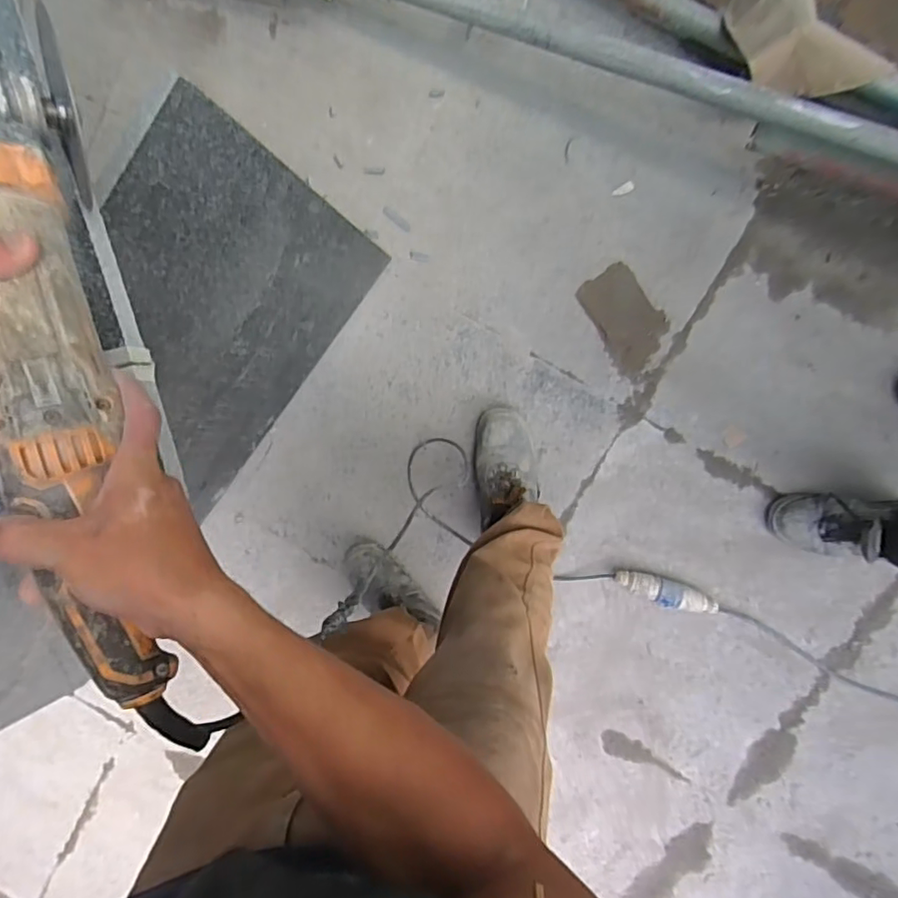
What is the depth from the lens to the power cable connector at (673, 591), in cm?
110.3
